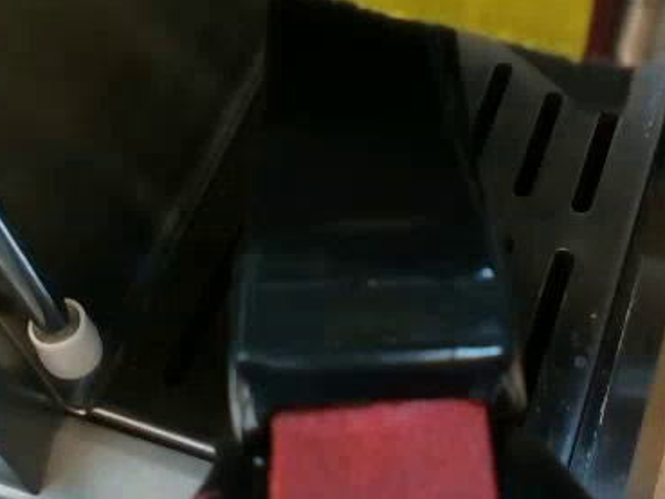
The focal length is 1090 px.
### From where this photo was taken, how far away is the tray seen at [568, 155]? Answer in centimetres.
28.6 cm.

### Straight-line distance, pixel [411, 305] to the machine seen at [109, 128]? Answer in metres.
0.151 m.

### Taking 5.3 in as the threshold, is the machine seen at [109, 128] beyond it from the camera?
Yes.

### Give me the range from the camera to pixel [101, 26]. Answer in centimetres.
22.1 cm.

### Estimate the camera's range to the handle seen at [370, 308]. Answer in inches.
3.8 in.

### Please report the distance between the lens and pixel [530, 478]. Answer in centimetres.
10.2 cm.

